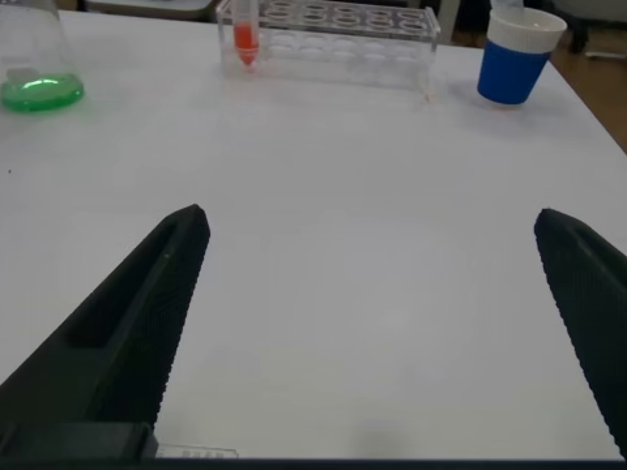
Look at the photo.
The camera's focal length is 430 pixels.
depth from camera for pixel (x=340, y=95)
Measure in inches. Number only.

18.9

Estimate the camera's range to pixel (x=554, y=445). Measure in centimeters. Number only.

21.3

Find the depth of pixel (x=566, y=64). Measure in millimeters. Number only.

2515

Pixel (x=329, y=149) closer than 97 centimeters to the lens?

yes

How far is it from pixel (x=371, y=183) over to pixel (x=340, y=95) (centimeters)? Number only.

16.1

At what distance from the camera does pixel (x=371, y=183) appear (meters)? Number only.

0.366

